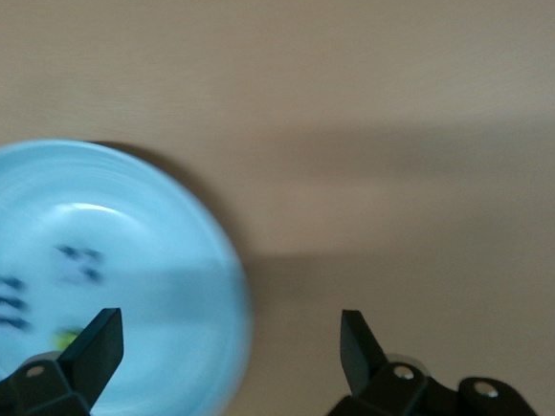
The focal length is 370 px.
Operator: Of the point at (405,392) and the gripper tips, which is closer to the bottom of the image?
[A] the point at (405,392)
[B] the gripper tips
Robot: [A] the point at (405,392)
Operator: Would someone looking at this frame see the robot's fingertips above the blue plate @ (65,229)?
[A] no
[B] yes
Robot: [A] no
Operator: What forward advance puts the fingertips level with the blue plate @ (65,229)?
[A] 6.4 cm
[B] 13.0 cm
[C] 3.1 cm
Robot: [A] 6.4 cm
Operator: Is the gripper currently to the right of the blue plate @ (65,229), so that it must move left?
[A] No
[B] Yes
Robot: [B] Yes
